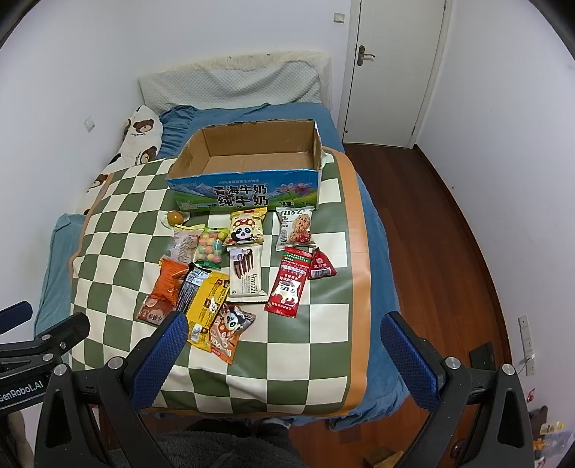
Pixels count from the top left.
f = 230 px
**Question:** Measure how much further back the spot at pixel x=141, y=131 is relative to the spot at pixel x=268, y=346.
**Answer:** 85.3 cm

**Question:** How far is the spot at pixel x=371, y=64 from me, looking through this camera?
**Answer:** 140.2 cm

**Question:** Can you see whether the spot at pixel x=363, y=367 or the spot at pixel x=229, y=170 is farther from the camera?
**Answer:** The spot at pixel x=229, y=170

**Question:** Depth difference? the spot at pixel x=451, y=246 vs. the spot at pixel x=163, y=291.
**Answer:** 100.2 cm

**Question:** Q: distance between the spot at pixel x=163, y=291 and the spot at pixel x=371, y=64?
**Answer:** 200.4 cm

**Question:** how far is it the spot at pixel x=229, y=170 to the spot at pixel x=141, y=131
**Answer:** 114.5 cm

